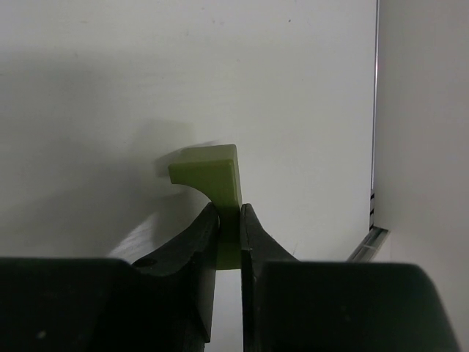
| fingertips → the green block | 3 cm |
